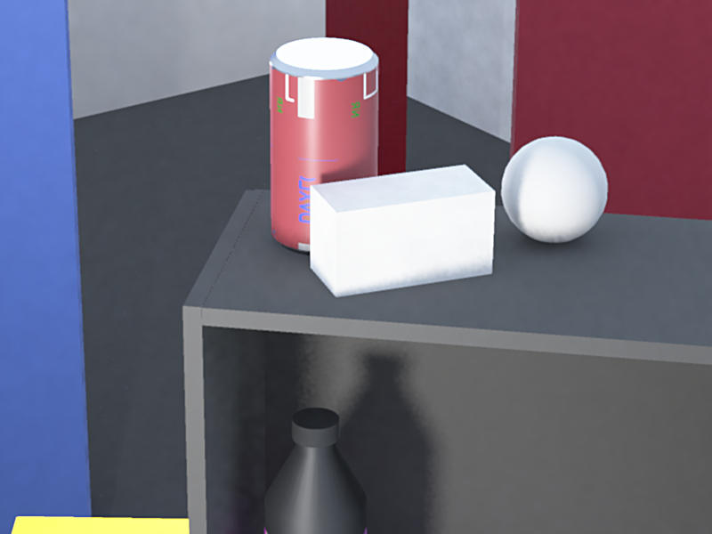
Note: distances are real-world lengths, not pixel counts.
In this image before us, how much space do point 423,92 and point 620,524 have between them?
4.36 m

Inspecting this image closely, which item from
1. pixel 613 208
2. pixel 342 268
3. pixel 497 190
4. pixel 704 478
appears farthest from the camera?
pixel 497 190

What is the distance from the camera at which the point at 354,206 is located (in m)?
1.35

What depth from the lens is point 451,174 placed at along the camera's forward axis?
139.6 centimetres

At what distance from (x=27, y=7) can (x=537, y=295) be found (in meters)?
2.05

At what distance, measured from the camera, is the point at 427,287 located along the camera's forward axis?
1376 millimetres

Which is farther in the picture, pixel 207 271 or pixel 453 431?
pixel 453 431

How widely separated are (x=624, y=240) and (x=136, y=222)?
12.418ft

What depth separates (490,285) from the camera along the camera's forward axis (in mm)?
1379

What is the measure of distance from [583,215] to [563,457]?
218 millimetres

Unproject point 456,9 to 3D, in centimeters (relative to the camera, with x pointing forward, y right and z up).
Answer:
(569.3, 24.9, 64.0)

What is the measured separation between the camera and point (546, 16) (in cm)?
468.6

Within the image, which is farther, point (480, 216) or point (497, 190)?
point (497, 190)

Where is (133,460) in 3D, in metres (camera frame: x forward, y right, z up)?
(4.163, -0.403, -0.352)

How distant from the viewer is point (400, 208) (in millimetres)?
1354

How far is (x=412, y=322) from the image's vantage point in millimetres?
1330

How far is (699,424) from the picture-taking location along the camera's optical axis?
152.8 cm
